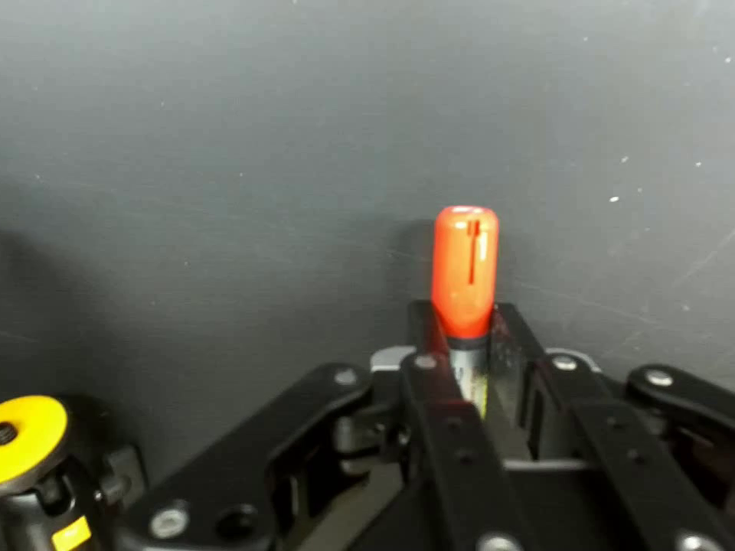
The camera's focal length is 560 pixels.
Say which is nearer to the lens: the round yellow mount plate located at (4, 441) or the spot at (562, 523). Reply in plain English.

Between the round yellow mount plate located at (4, 441) and the spot at (562, 523), the one closer to the camera is the spot at (562, 523).

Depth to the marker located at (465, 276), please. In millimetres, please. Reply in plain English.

The distance from the camera to the marker located at (465, 276) is 161 mm.

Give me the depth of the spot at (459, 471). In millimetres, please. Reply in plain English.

The depth of the spot at (459, 471) is 85 mm.

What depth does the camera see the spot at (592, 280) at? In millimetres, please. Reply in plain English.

The spot at (592, 280) is at a depth of 194 mm.

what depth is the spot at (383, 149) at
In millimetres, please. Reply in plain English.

The camera's distance to the spot at (383, 149) comes out to 182 mm.

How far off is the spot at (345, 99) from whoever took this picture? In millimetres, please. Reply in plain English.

Seen from the camera, the spot at (345, 99) lies at a depth of 178 mm.

